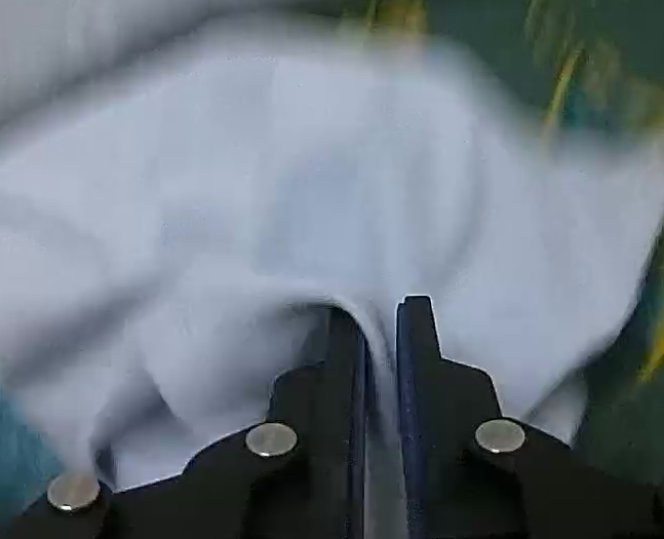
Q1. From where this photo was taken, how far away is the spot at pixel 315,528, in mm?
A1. 78 mm, roughly.

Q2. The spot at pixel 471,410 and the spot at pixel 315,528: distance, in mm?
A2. Best guess: 33 mm.

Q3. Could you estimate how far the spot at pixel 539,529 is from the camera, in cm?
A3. 6.8 cm or so.

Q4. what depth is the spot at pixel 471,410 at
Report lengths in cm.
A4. Roughly 9.8 cm from the viewpoint.

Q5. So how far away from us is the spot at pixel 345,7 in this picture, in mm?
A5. About 263 mm.

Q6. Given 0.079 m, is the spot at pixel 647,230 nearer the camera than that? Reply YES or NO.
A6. NO.

